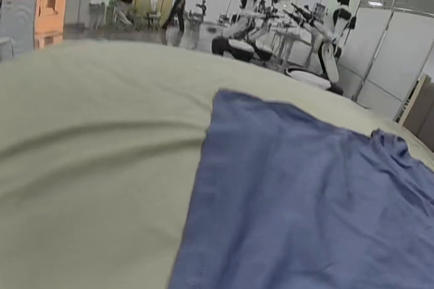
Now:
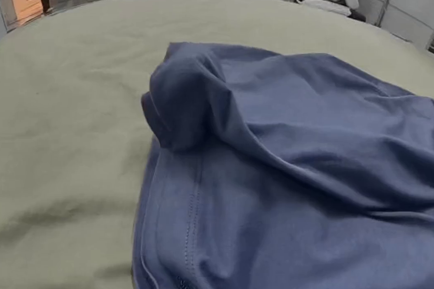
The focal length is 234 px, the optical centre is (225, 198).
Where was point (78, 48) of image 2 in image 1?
[151, 71]
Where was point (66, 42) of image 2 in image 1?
[137, 64]
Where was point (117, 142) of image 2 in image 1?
[201, 113]
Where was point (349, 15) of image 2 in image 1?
[328, 87]
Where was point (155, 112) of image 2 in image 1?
[215, 108]
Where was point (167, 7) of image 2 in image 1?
[198, 62]
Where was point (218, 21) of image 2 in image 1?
[233, 78]
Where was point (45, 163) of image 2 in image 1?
[166, 110]
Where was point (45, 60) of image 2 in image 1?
[129, 70]
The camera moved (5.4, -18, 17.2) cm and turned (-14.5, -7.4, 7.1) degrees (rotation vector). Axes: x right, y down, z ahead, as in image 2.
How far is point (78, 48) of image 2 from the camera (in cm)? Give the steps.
Match in image 1: (151, 71)
Lens distortion: too large to triangulate
Estimated depth ≈ 25.4 cm
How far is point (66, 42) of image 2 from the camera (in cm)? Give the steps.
Match in image 1: (137, 64)
Lens distortion: too large to triangulate
Estimated depth ≈ 27.9 cm
